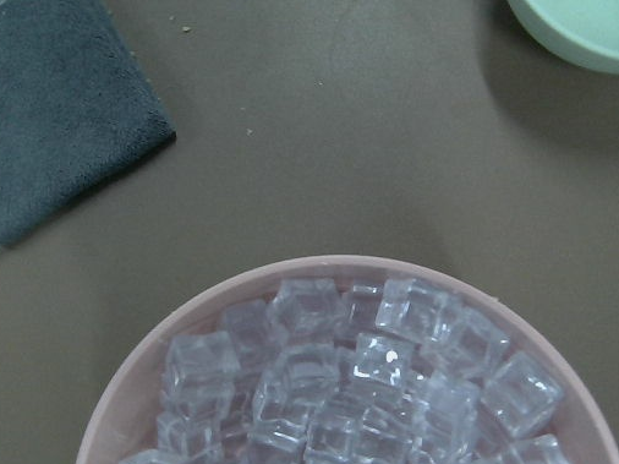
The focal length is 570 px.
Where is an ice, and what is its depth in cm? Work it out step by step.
Location: (522, 396)
Opposite edges: (497, 372), (547, 422)
Span in pixels = √((547 − 497)² + (422 − 372)²) = 71 px
True span ≈ 2.7 cm
Distance from the camera = focal length × true span ÷ span in pixels = 570 × 2.7 ÷ 71 = 21.7 cm
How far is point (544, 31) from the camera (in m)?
0.25
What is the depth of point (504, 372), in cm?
20.9
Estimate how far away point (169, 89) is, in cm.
31.3
